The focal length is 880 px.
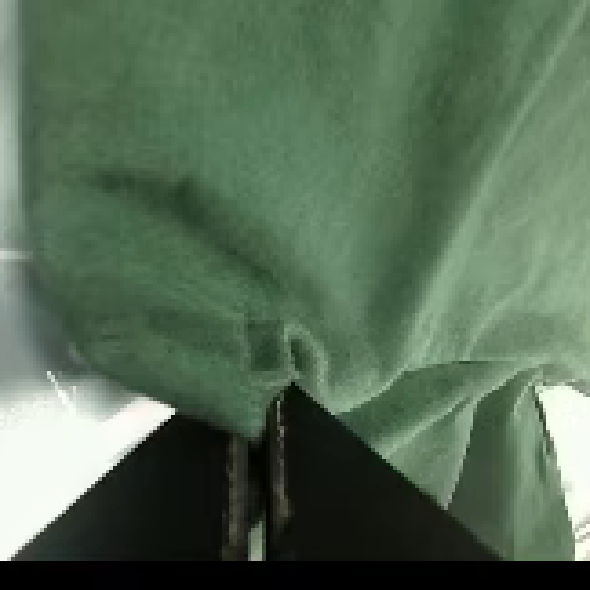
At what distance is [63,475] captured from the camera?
0.528 ft

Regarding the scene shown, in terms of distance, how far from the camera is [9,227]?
12.1 cm

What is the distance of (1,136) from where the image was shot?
0.112 metres

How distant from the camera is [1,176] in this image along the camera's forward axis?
0.378 ft

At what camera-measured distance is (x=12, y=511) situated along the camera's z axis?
0.518 ft
